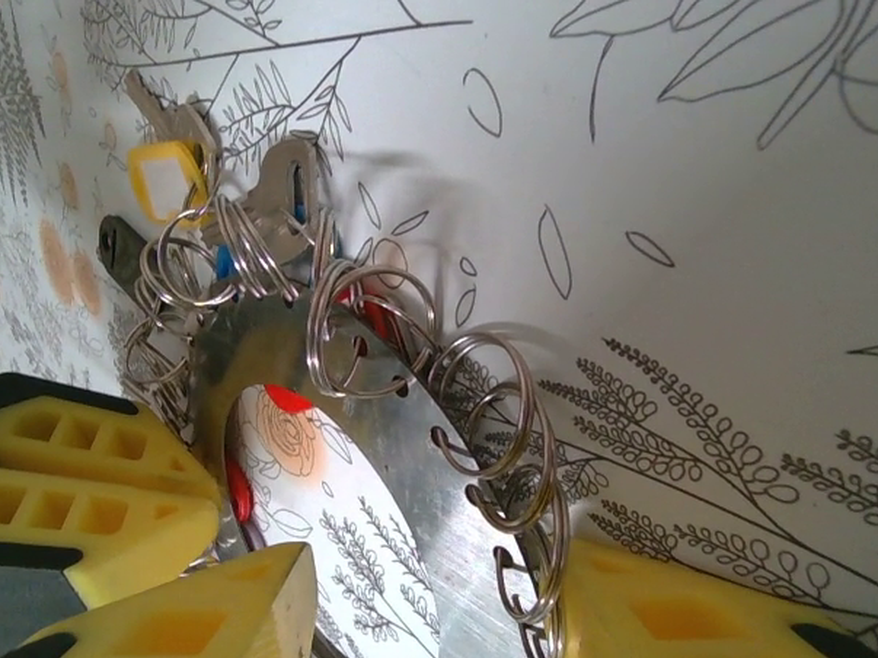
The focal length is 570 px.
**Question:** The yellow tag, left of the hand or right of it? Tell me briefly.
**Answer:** Hmm, left.

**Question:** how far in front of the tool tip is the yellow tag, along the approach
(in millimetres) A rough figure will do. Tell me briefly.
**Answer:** The yellow tag: 90 mm.

